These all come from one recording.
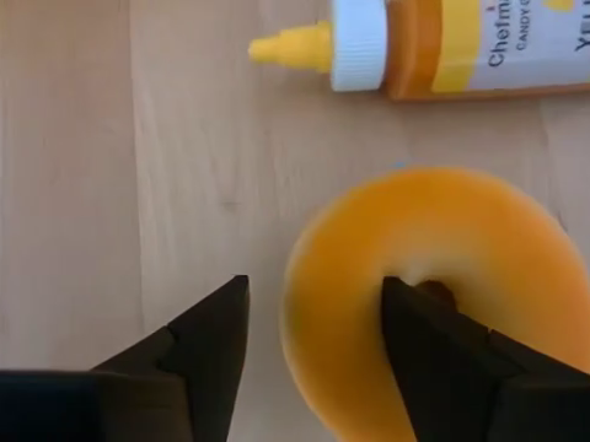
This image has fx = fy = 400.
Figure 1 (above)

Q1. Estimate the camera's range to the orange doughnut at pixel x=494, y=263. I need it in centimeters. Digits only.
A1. 10.9

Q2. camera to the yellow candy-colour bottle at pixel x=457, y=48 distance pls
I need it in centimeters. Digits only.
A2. 11.1

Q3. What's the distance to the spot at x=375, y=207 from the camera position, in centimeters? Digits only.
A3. 11.1

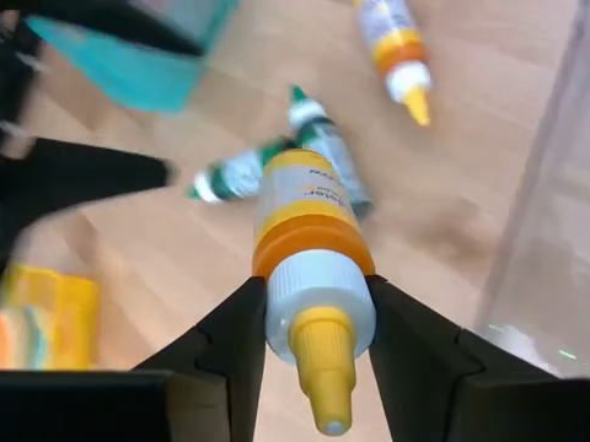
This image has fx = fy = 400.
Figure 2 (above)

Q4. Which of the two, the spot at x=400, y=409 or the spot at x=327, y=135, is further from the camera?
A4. spot at x=327, y=135

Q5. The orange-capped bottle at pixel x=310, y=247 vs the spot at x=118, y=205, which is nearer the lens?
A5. orange-capped bottle at pixel x=310, y=247

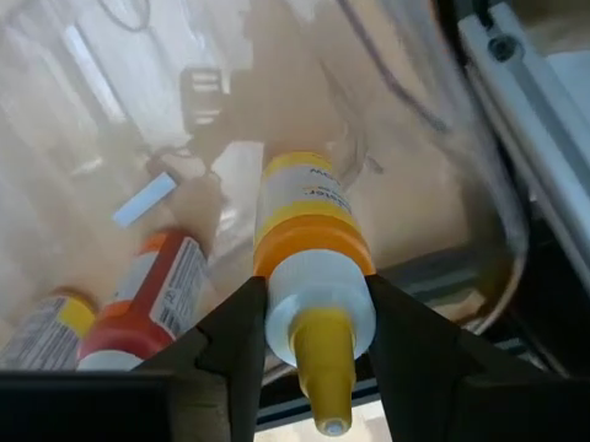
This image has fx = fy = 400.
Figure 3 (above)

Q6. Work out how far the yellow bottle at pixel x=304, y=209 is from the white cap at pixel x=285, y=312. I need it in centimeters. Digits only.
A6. 3.7

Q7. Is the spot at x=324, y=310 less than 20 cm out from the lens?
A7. Yes.

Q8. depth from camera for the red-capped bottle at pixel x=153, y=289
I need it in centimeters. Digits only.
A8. 15.6

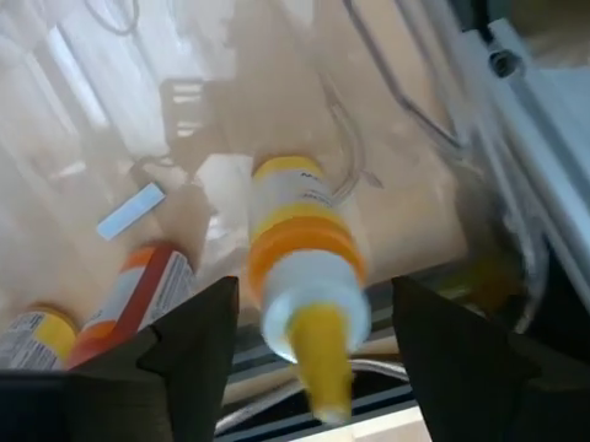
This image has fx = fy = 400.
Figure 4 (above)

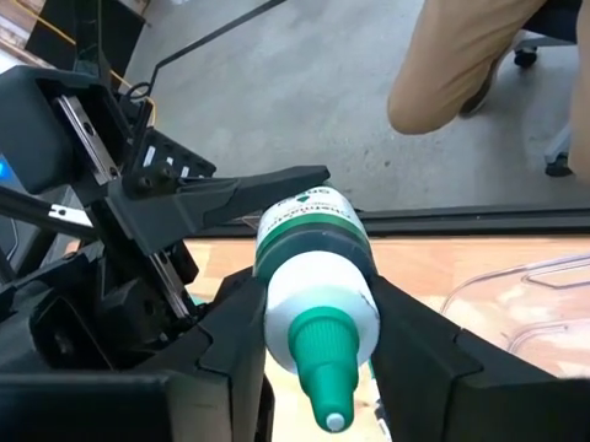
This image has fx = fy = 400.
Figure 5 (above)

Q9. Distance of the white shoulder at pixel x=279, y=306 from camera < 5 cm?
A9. No.

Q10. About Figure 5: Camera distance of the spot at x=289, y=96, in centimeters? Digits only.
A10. 187.3

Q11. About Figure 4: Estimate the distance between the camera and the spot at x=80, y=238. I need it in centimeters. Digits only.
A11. 18.8

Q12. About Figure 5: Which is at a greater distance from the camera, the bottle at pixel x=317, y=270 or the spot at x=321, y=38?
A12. spot at x=321, y=38

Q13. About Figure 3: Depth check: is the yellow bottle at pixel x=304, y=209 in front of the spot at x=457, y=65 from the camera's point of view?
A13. Yes.

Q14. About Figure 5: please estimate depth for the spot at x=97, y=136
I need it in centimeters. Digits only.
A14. 16.0

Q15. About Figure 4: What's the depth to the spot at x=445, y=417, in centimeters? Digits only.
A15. 7.9

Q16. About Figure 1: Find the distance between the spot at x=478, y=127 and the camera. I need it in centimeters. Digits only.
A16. 13.8

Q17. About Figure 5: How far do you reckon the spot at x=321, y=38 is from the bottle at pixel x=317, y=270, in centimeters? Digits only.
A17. 199.5

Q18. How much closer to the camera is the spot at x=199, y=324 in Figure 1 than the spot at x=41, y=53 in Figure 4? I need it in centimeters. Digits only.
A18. 8.1

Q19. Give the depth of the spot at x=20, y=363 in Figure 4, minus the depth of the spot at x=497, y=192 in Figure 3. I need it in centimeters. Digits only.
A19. -3.3

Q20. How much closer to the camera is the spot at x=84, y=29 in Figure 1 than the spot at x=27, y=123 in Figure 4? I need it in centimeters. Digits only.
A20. 2.2

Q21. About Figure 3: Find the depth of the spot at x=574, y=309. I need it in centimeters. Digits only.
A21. 15.1

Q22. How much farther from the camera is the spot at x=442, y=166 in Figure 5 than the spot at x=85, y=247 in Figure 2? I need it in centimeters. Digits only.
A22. 78.7

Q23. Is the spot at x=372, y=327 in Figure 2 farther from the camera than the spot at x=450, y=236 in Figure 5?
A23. No.

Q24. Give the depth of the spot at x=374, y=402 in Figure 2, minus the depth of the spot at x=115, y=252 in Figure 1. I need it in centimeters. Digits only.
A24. 16.3

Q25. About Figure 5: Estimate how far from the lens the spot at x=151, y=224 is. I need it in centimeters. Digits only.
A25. 14.3

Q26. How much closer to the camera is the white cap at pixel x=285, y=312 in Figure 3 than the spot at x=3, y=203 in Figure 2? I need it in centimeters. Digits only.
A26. 5.3

